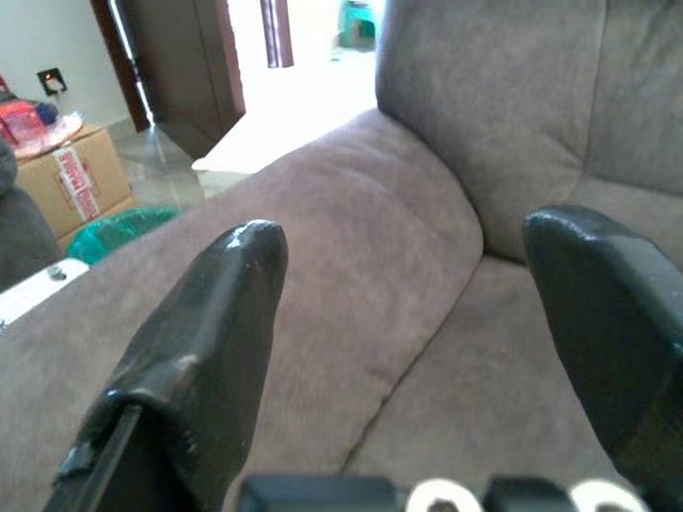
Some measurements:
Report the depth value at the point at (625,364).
2.6 inches
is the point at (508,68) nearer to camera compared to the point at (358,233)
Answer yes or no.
no
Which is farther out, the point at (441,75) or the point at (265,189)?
the point at (441,75)
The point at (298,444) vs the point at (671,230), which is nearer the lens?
the point at (298,444)
